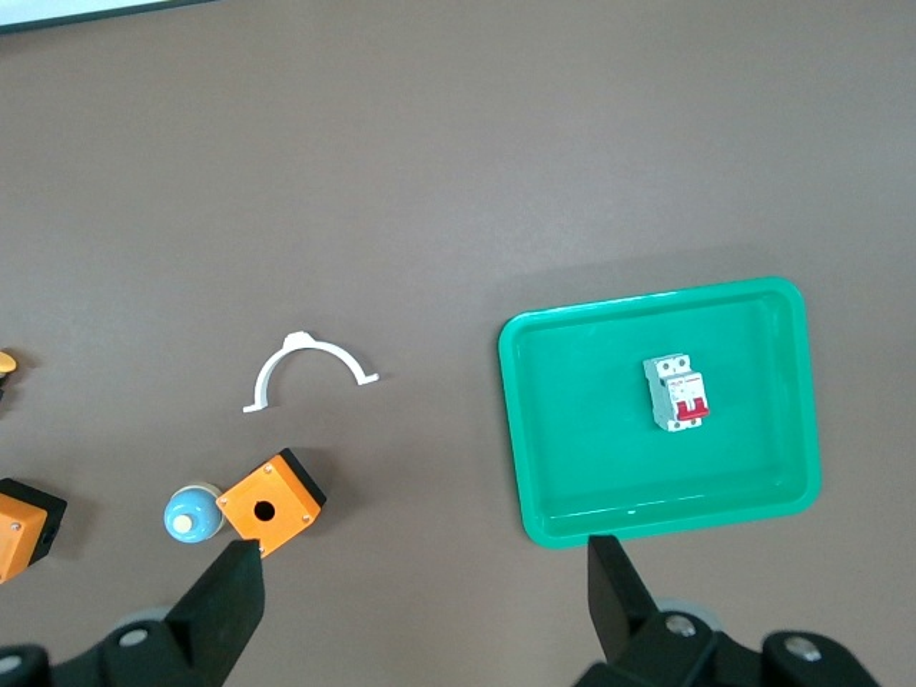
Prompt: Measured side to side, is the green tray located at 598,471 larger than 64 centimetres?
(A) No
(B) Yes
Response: A

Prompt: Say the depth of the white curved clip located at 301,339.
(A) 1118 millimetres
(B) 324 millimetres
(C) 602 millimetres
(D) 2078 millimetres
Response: C

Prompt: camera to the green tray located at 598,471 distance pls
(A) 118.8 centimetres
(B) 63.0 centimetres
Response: B

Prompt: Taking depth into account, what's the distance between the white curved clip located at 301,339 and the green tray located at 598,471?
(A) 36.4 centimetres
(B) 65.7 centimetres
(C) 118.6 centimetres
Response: A

